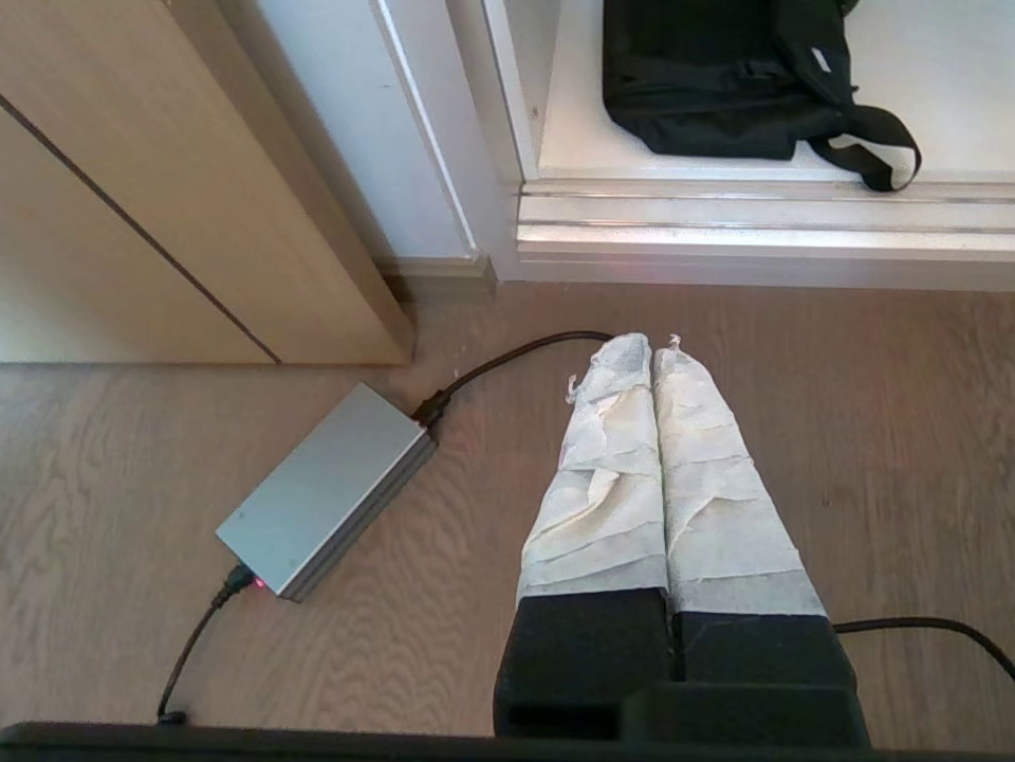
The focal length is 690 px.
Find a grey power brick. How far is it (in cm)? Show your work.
Position in the image: (329, 493)
Edges: (252, 573), (399, 411)
Size in the image = √((399 − 252)² + (573 − 411)²) = 219 px
Physical size ≈ 21.8 cm
Depth = focal length × physical size / size in the image = 690 × 21.8 / 219 = 68.7 cm
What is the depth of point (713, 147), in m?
0.800
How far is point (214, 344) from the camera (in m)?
0.775
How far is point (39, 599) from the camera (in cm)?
75.6
